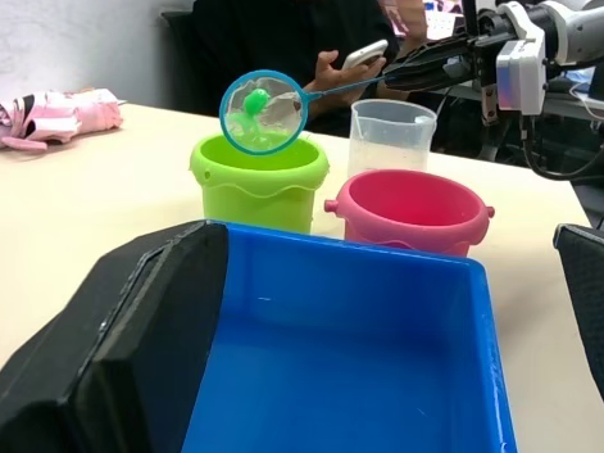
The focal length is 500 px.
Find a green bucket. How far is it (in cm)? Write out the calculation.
Position in the image: (260, 191)
Endpoints: (192, 169), (317, 188)
Span in the image = sqrt((317 - 192)^2 + (188 - 169)^2) = 126 px
Physical span: about 9.6 cm
Depth = focal length * physical span / span in the image = 500 * 9.6 / 126 = 38.1 cm
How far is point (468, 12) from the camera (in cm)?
36.8
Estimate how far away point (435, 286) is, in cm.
31.7
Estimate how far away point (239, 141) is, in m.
0.404
